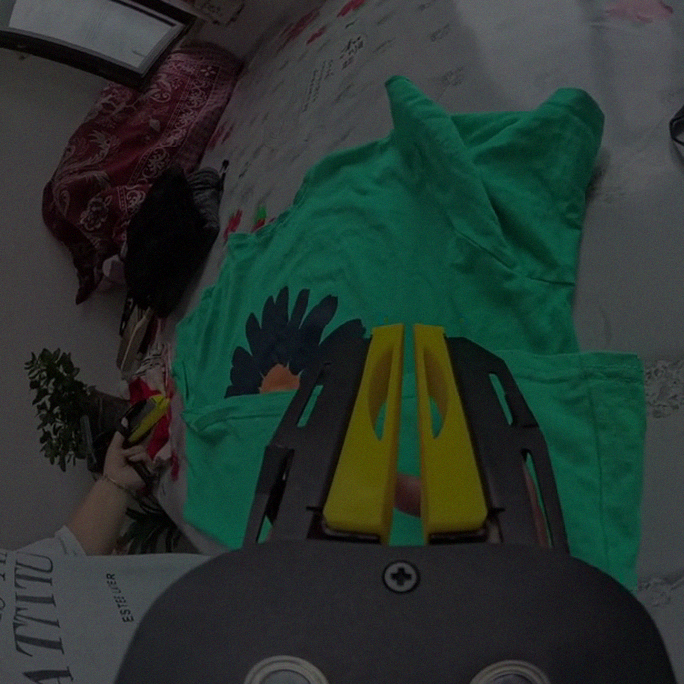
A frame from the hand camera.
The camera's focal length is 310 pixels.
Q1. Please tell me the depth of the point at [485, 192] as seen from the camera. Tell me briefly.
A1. Roughly 20.6 cm from the viewpoint.

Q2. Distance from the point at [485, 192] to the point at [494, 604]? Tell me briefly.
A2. Estimated: 24.7 cm.

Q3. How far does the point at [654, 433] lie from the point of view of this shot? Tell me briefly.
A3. 12.8 cm, roughly.

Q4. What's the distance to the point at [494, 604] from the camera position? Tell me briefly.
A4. 3.7 cm or so.

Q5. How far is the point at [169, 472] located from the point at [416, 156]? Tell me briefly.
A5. Roughly 91.9 cm.

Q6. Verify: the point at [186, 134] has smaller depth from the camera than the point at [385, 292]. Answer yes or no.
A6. no

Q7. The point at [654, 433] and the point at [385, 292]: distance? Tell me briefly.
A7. ~25.9 cm

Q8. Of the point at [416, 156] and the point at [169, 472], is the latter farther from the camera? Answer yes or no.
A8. yes

